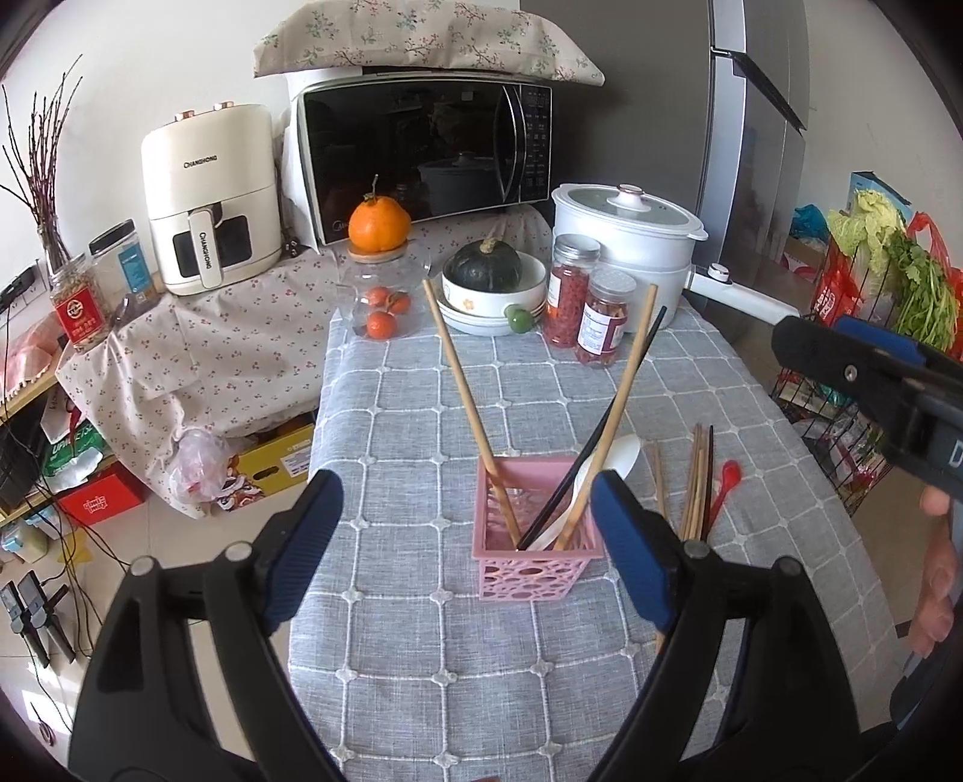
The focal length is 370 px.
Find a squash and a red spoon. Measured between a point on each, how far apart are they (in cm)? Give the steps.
Squash: at (489, 267), depth ≈ 48.0 cm
Red spoon: at (730, 471), depth ≈ 32.2 cm
Offset across the image ≈ 36.1 cm
Depth offset = 48.0 - 32.2 = 15.8 cm
Distance = sqrt(offset across the image^2 + depth offset^2) = sqrt(36.1^2 + 15.8^2) = 39.4 cm
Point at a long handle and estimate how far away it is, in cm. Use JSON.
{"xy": [493, 476], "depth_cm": 24.1}
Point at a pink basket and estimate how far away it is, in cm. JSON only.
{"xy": [510, 574], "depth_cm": 21.5}
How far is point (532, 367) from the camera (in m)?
0.47
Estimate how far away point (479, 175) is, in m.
0.58
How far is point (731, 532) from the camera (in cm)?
27.2
